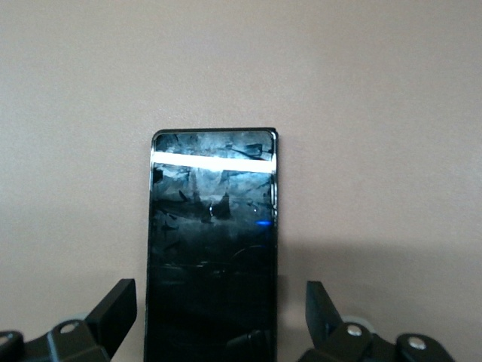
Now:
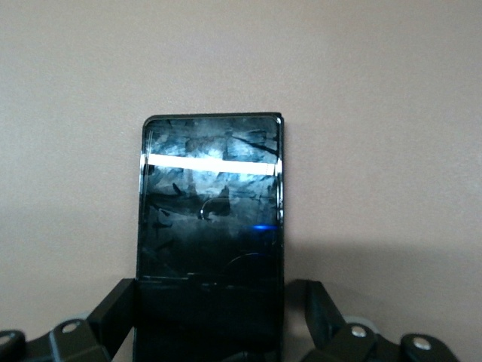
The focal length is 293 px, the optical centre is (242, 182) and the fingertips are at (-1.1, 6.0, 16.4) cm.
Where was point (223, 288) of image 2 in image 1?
[224, 284]
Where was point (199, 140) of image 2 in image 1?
[203, 152]
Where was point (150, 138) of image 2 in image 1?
[158, 150]
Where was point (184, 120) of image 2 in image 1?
[188, 134]
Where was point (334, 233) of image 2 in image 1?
[323, 235]
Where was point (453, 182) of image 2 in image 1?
[436, 189]
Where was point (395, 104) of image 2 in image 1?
[380, 119]
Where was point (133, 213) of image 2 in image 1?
[143, 217]
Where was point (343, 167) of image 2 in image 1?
[331, 175]
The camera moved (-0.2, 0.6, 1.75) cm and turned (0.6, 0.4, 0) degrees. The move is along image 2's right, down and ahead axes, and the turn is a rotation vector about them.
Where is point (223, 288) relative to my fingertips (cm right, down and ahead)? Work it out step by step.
Match in image 1: (224, 284)
Lens distortion: small
With the camera's turn undone = (224, 284) rotated by (-0.6, -0.4, 0) degrees = (222, 288)
Disparity in x = 222 − 223 = -1 px, too small to triangulate
Depth ≈ 13.6 cm
Right of the camera = (x − centre x) × depth ÷ focal length = (223 − 242) × 13.6 ÷ 293 = -0.9 cm
Down from the camera = (y − centre y) × depth ÷ focal length = (288 − 182) × 13.6 ÷ 293 = 4.9 cm
Offset = (right, down, depth) − fingertips = (-0.9, 4.9, 13.6) − (-1.1, 6.0, 16.4) = (0.2, -1.1, -2.8) cm
Between the fingers? maybe
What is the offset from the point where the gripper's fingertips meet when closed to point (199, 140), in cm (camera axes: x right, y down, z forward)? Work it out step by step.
Match in image 1: (203, 152)
Lens distortion: small
With the camera's turn undone = (203, 152) rotated by (-0.6, -0.4, 0) degrees = (201, 155)
Disparity in y = 155 − 140 = 15 px
Pixels from centre = 155 − 182 = -27 px
Depth = (focal length × move down − pixels from centre × move ahead) ÷ disparity = (293 × 0.6 − (-27) × 1.75) ÷ 15 = (175.8 − (-47.25)) ÷ 15 = 223.05 ÷ 15 = 14.9 cm
Right of the camera = (x − centre x) × depth ÷ focal length = (199 − 242) × 14.9 ÷ 293 = -2.2 cm
Down from the camera = (y − centre y) × depth ÷ focal length = (140 − 182) × 14.9 ÷ 293 = -2.1 cm
Offset = (right, down, depth) − fingertips = (-2.2, -2.1, 14.9) − (-1.1, 6.0, 16.4) = (-1.1, -8.1, -1.5) cm
Between the fingers? no
